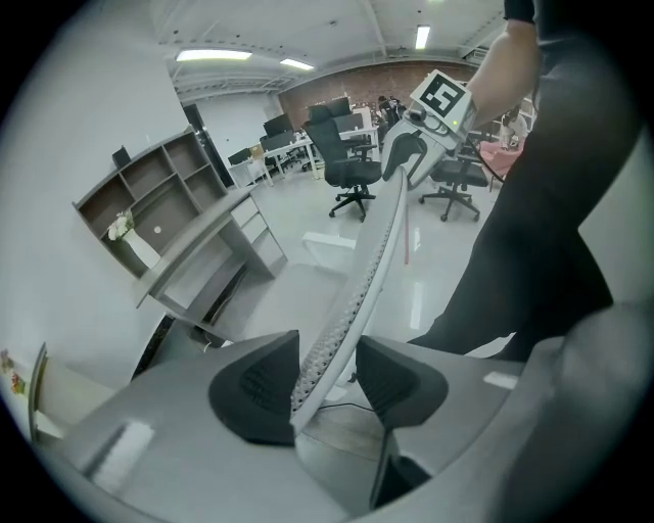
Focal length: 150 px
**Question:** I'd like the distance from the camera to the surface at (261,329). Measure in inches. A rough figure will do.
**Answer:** ~40 inches.

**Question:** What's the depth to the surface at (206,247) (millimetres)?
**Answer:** ~1070 millimetres.

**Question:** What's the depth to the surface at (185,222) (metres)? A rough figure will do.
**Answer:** ~0.90 metres.

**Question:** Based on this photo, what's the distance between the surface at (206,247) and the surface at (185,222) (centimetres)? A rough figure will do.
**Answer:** ~26 centimetres.

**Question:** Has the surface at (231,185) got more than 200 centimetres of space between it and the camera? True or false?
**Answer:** True.

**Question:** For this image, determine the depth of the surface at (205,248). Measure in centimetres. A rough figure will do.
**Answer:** ~106 centimetres.

